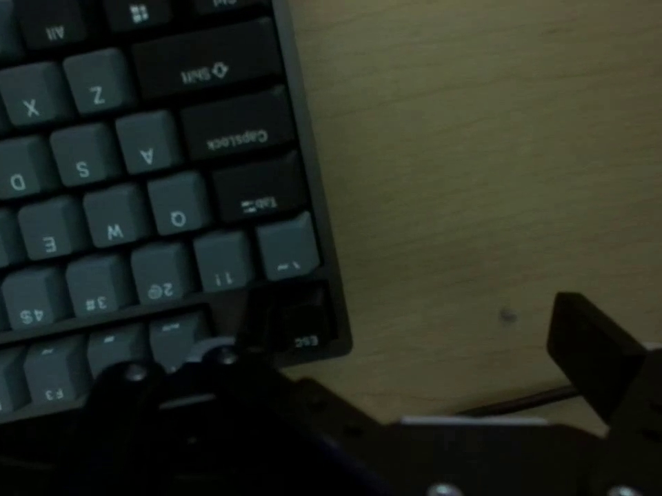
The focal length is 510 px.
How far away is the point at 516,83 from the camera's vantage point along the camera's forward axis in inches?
7.14

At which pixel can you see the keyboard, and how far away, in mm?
(49, 227), 150 mm

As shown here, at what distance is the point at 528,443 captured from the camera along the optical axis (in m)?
0.092

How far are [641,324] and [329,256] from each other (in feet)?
0.442

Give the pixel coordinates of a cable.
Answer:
[523, 399]

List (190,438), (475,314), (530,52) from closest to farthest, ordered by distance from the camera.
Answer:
(190,438) → (530,52) → (475,314)

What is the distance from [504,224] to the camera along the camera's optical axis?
193mm

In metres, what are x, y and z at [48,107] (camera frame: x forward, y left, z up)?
(0.147, 0.083, 0.041)

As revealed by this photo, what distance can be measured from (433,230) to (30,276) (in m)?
0.136

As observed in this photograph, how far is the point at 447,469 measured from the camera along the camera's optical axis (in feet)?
0.248

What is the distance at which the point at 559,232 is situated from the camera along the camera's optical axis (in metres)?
0.195

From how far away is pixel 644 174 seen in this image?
19.1cm

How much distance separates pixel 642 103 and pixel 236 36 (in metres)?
0.145

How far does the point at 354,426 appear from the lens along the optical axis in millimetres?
86

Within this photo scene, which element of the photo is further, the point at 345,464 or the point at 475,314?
the point at 475,314

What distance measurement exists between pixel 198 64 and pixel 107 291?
0.073m

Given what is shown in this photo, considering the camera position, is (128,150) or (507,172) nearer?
(128,150)

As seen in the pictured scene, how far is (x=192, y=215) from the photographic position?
0.153 metres

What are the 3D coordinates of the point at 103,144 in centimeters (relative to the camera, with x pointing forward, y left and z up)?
(15.0, 6.8, 3.1)
